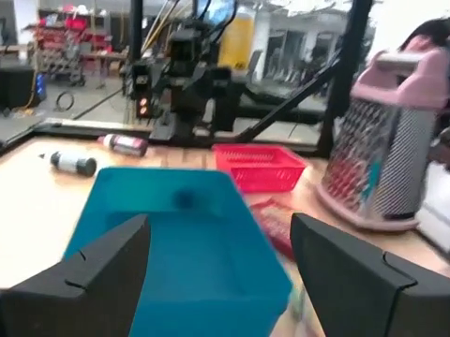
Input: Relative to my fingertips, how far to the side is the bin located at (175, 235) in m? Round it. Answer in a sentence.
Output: Taken left-right from the claw, the bin located at (175, 235) is located 0.04 metres left.
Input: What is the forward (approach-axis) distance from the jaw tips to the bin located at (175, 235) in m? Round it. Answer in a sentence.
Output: Only counting the approach direction, the bin located at (175, 235) is forward of the fingertip plane by 0.25 metres.
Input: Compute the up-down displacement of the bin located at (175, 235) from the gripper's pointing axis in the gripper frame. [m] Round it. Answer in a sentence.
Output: Looking through the wrist camera, the vertical separation between the gripper's forward line and the bin located at (175, 235) is 0.16 metres down.
